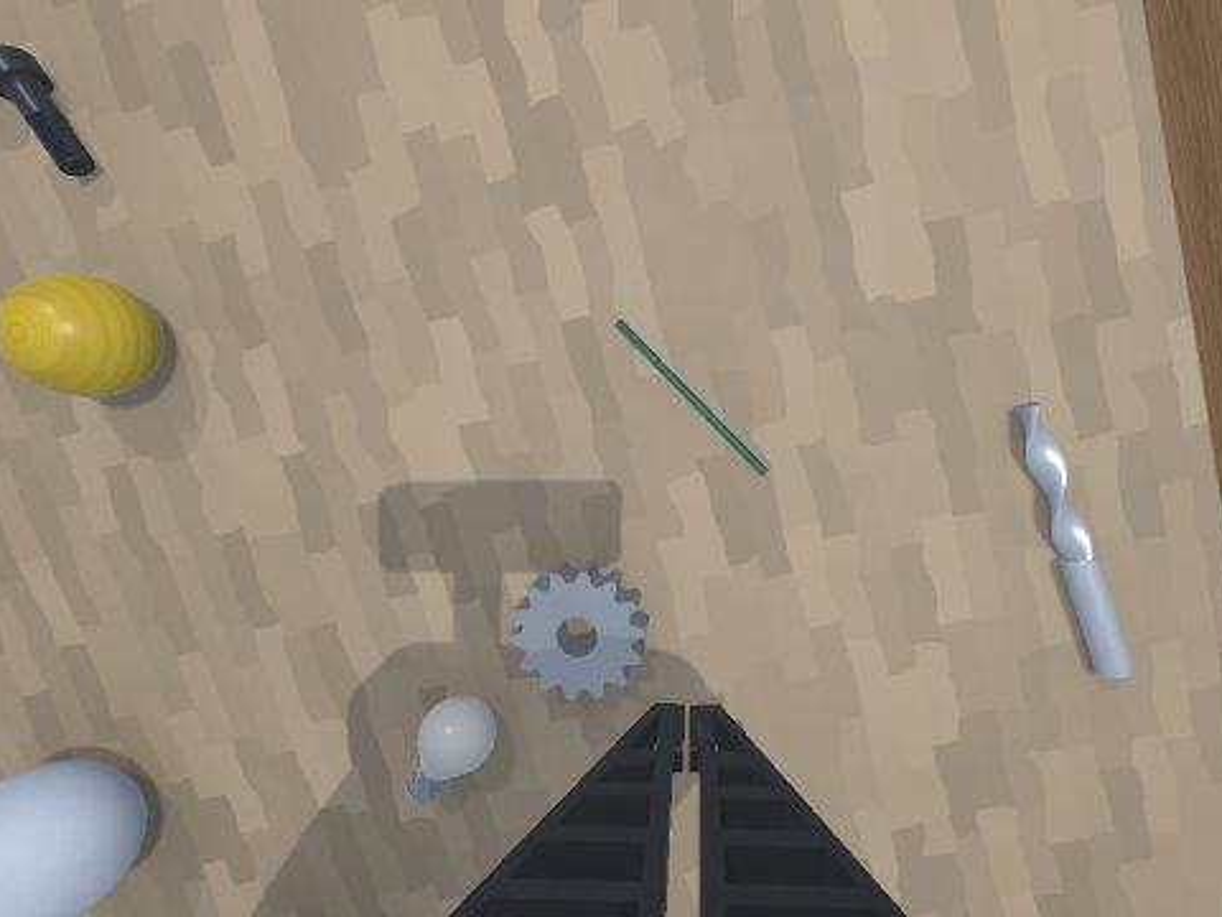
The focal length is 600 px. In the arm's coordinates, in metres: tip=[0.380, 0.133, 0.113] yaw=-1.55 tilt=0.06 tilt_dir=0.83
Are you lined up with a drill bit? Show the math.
Drill bit: pixel (1075, 551)
Going straight down, the gripper lands at: (701, 567)
Error right in the picture ≈ 0.125 m
Error up in the picture ≈ 0.013 m
Picture right, in the arm's axes = (cos(yaw), sin(yaw)) = (cos(-1.55), sin(-1.55)) = (0.021, -1.000)
Picture up, in the arm's axes = (-sin(yaw), cos(yaw)) = (1.000, 0.021)
Move = error right · picture right + error up · picture up = 0.125 · (0.021, -1.000) + 0.013 · (1.000, 0.021) = (0.016, -0.125) m
New position = tip + move = (0.380, 0.133) + (0.016, -0.125) = (0.396, 0.008) m
Distance to move = √(0.016² + (-0.125)²) = 0.126 m
Lined up (within 0.02 m)? 0.126 ≥ 0.02, so no
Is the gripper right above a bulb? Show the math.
Bulb: pixel (451, 745)
Going straight down, the gripper lands at: (701, 567)
Error right in the picture ≈ -0.083 m
Error up in the picture ≈ -0.057 m
Picture right, in the arm's axes = (cos(yaw), sin(yaw)) = (cos(-1.55), sin(-1.55)) = (0.021, -1.000)
Picture up, in the arm's axes = (-sin(yaw), cos(yaw)) = (1.000, 0.021)
Move = error right · picture right + error up · picture up = -0.083 · (0.021, -1.000) + (-0.057) · (1.000, 0.021) = (-0.059, 0.082) m
New position = tip + move = (0.380, 0.133) + (-0.059, 0.082) = (0.321, 0.215) m
Distance to move = √((-0.059)² + 0.082²) = 0.101 m
Lined up (within 0.02 m)? 0.101 ≥ 0.02, so no
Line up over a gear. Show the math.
Gear: pixel (571, 650)
Going straight down, the gripper lands at: (701, 567)
Error right in the picture ≈ -0.046 m
Error up in the picture ≈ -0.029 m
Picture right, in the arm's axes = (cos(yaw), sin(yaw)) = (cos(-1.55), sin(-1.55)) = (0.021, -1.000)
Picture up, in the arm's axes = (-sin(yaw), cos(yaw)) = (1.000, 0.021)
Move = error right · picture right + error up · picture up = -0.046 · (0.021, -1.000) + (-0.029) · (1.000, 0.021) = (-0.030, 0.045) m
New position = tip + move = (0.380, 0.133) + (-0.030, 0.045) = (0.350, 0.178) m
Distance to move = √((-0.030)² + 0.045²) = 0.054 m
Lined up before the move (within 0.02 m)? 0.054 ≥ 0.02, so no
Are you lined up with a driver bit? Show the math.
Driver bit: pixel (691, 396)
Going straight down, the gripper lands at: (701, 567)
Error right in the picture ≈ -0.005 m
Error up in the picture ≈ 0.062 m
Picture right, in the arm's axes = (cos(yaw), sin(yaw)) = (cos(-1.55), sin(-1.55)) = (0.021, -1.000)
Picture up, in the arm's axes = (-sin(yaw), cos(yaw)) = (1.000, 0.021)
Move = error right · picture right + error up · picture up = -0.005 · (0.021, -1.000) + 0.062 · (1.000, 0.021) = (0.062, 0.006) m
New position = tip + move = (0.380, 0.133) + (0.062, 0.006) = (0.442, 0.139) m
Distance to move = √(0.062² + 0.006²) = 0.062 m
Lined up (within 0.02 m)? 0.062 ≥ 0.02, so no
